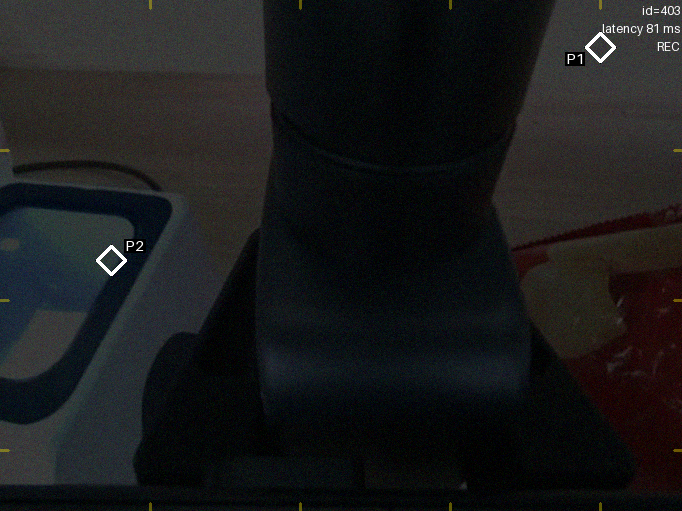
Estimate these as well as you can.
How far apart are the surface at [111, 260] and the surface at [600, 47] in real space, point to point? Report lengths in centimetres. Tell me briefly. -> About 37.6 centimeters, straight-line.
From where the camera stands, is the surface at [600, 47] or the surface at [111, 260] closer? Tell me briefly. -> The surface at [111, 260].
